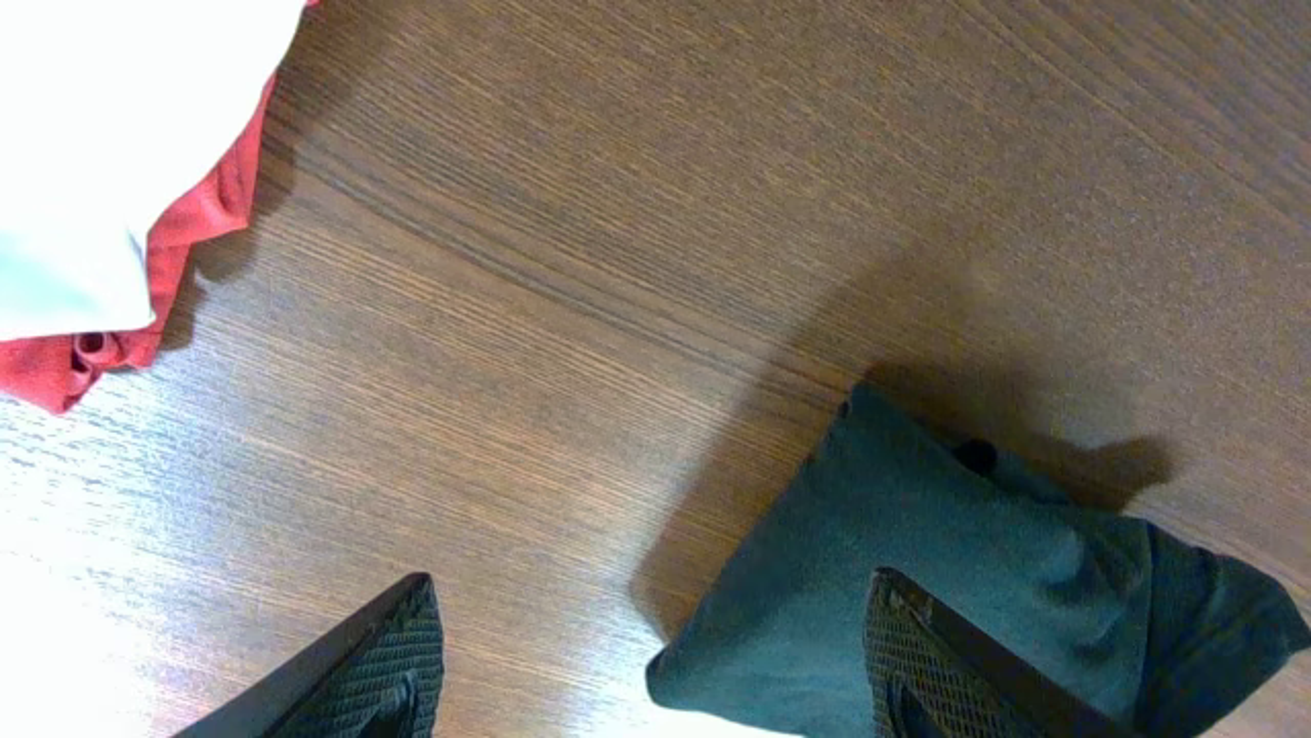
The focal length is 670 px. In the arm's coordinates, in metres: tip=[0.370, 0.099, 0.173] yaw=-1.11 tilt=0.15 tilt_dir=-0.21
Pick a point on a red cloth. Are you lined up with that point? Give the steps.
Red cloth: at (52, 367)
Where the gripper would land: (611, 303)
Error right in the picture ≈ -0.193 m
Error up in the picture ≈ -0.014 m
Picture right, in the arm's axes = (cos(yaw), sin(yaw)) = (cos(-1.11), sin(-1.11)) = (0.445, -0.896)
Picture up, in the arm's axes = (-sin(yaw), cos(yaw)) = (0.896, 0.445)
Move = error right × picture right + error up × picture up = -0.193 × (0.445, -0.896) + (-0.014) × (0.896, 0.445) = (-0.098, 0.167) m
Target = tip + move = (0.370, 0.099) + (-0.098, 0.167) = (0.272, 0.266) m
Length of the move = √((-0.098)² + 0.167²) = 0.194 m
Lined up (within 0.02 m)? 0.194 ≥ 0.02, so no
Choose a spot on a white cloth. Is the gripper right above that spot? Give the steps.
White cloth: at (134, 74)
Where the gripper would land: (611, 303)
Error right in the picture ≈ -0.139 m
Error up in the picture ≈ 0.079 m
Picture right, in the arm's axes = (cos(yaw), sin(yaw)) = (cos(-1.11), sin(-1.11)) = (0.445, -0.896)
Picture up, in the arm's axes = (-sin(yaw), cos(yaw)) = (0.896, 0.445)
Move = error right × picture right + error up × picture up = -0.139 × (0.445, -0.896) + 0.079 × (0.896, 0.445) = (0.009, 0.160) m
Target = tip + move = (0.370, 0.099) + (0.009, 0.160) = (0.379, 0.259) m
Length of the move = √(0.009² + 0.160²) = 0.160 m
Lined up (within 0.02 m)? 0.160 ≥ 0.02, so no
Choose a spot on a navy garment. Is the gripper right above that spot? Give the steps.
Navy garment: at (1144, 618)
Where the gripper would land: (611, 303)
Error right in the picture ≈ 0.234 m
Error up in the picture ≈ -0.134 m
Picture right, in the arm's axes = (cos(yaw), sin(yaw)) = (cos(-1.11), sin(-1.11)) = (0.445, -0.896)
Picture up, in the arm's axes = (-sin(yaw), cos(yaw)) = (0.896, 0.445)
Move = error right × picture right + error up × picture up = 0.234 × (0.445, -0.896) + (-0.134) × (0.896, 0.445) = (-0.016, -0.269) m
Target = tip + move = (0.370, 0.099) + (-0.016, -0.269) = (0.354, -0.170) m
Length of the move = √((-0.016)² + (-0.269)²) = 0.269 m
Lined up (within 0.02 m)? 0.269 ≥ 0.02, so no
